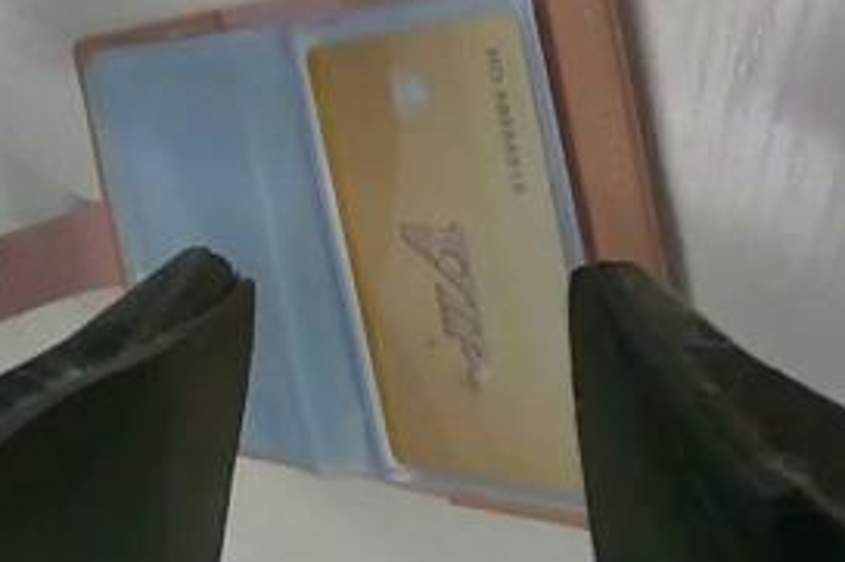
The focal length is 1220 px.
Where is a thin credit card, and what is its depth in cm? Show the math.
Position in the image: (430, 110)
Endpoints: (416, 27), (506, 484)
Size in pixels = √((506 − 416)² + (484 − 27)²) = 466 px
True size ≈ 8.7 cm
Distance = focal length × true size ÷ size in pixels = 1220 × 8.7 ÷ 466 = 22.8 cm
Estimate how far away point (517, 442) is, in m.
0.225
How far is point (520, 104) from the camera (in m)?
0.206
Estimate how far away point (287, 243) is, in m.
0.257
